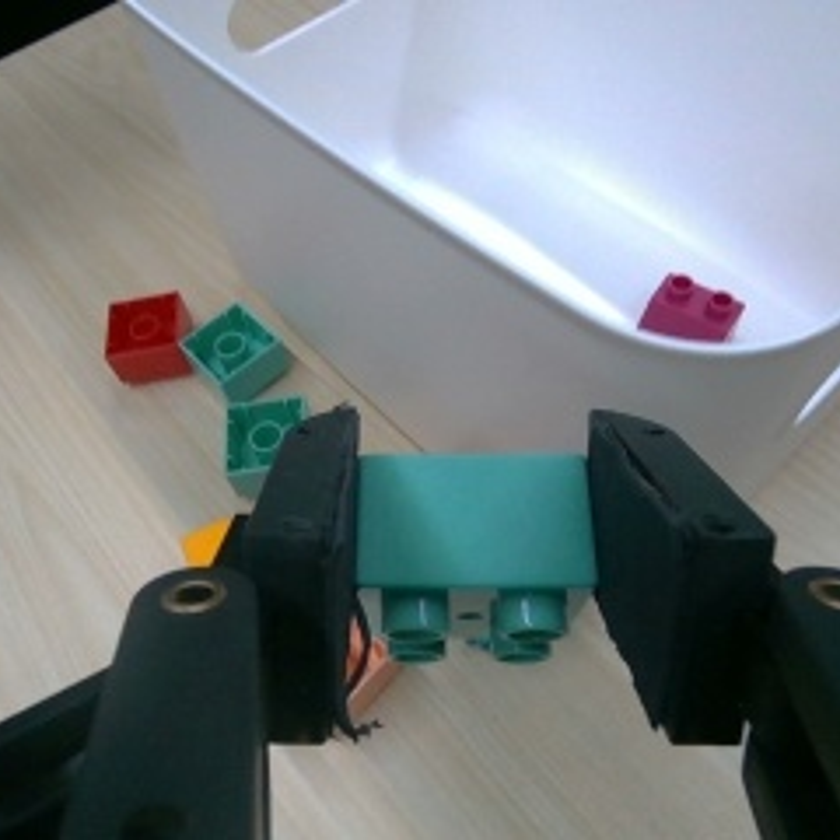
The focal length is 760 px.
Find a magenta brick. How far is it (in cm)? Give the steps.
Location: (691, 306)
Endpoints: (652, 297), (732, 331)
Size in pixels = sqrt((732 - 652)^2 + (331 - 297)^2) = 87 px
Real size: about 3.3 cm
Depth = focal length * real size / size in pixels = 760 * 3.3 / 87 = 28.8 cm
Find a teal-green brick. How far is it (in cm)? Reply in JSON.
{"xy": [474, 523], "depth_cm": 9.7}
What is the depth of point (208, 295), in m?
0.361
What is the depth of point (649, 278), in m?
0.332
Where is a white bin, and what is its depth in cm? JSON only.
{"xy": [456, 299], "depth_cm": 18.0}
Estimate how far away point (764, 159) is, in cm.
29.5
